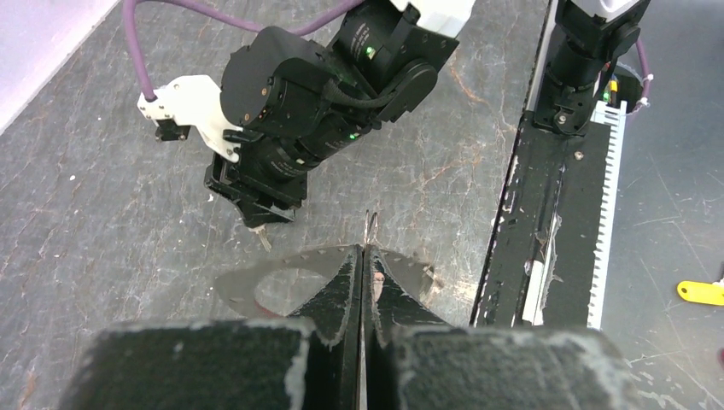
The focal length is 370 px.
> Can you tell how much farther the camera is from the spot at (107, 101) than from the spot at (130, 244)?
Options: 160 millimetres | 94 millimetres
94 millimetres
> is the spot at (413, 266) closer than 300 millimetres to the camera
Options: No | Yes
No
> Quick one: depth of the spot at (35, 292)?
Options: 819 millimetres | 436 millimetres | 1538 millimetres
436 millimetres
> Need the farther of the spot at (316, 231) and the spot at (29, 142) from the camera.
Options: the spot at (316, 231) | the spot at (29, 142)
the spot at (29, 142)
